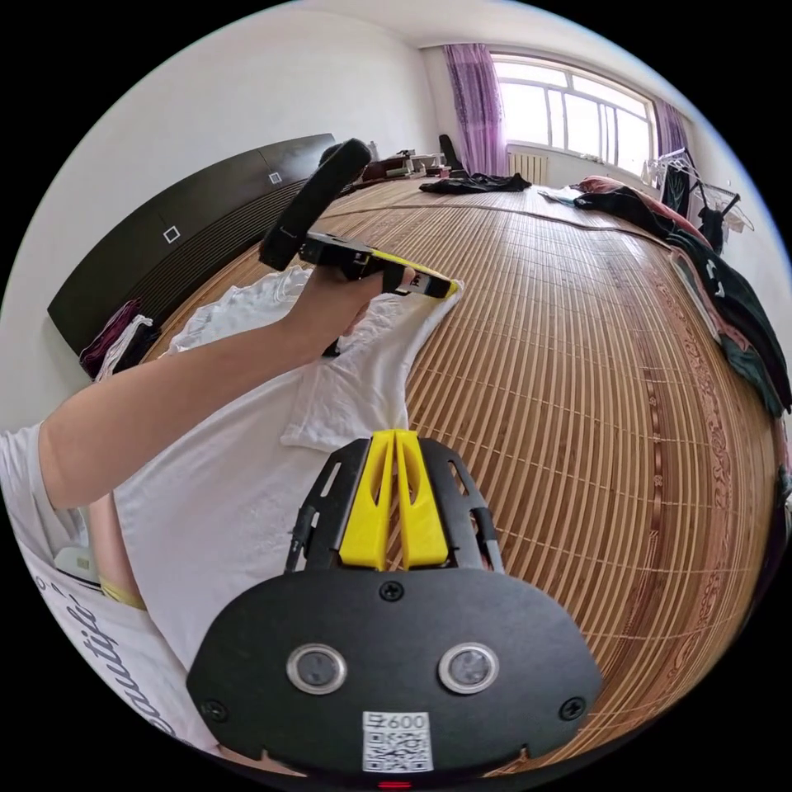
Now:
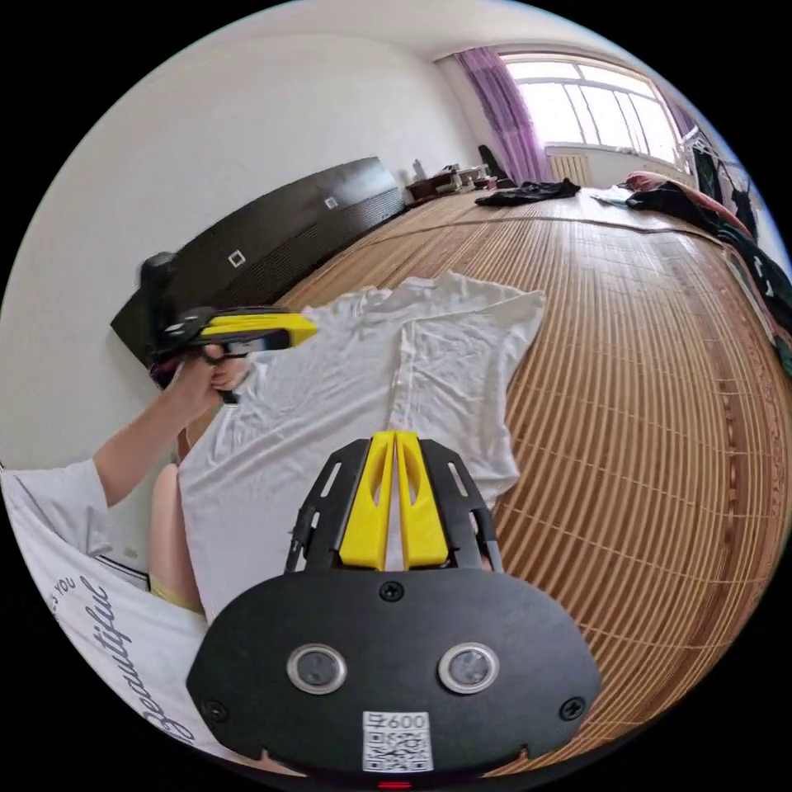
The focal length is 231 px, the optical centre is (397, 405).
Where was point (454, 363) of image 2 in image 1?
[358, 351]
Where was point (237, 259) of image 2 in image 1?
[171, 235]
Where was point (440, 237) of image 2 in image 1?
[375, 218]
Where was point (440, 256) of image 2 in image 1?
[370, 238]
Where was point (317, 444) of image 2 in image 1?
[230, 429]
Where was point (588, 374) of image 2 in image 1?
[494, 358]
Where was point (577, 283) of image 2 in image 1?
[498, 270]
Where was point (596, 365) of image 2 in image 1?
[503, 349]
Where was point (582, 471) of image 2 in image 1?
[478, 454]
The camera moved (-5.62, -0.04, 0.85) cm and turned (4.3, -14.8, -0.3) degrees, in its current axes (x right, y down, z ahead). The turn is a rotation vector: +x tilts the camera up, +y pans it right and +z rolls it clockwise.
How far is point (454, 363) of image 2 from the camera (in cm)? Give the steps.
Same point in image 1: (358, 351)
Lens distortion: small
Corrected for the turn = (358, 351) rotated by (-4.3, 14.8, 0.3) degrees = (418, 369)
Shift in x = 418 - 454 = -36 px
Pixels from centre = 418 - 397 = 21 px
Depth = (focal length * move right - pixels from centre * move ahead) / shift = (231 * (-5.62) - 21 * 0.85) / (-36) = (-1298.22 - 17.85) / (-36) = -1316.07 / (-36) = 36.6 cm
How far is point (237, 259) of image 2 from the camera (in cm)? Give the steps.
Same point in image 1: (171, 235)
Lens distortion: too large to triangulate
Depth by eye ~ 120.7 cm
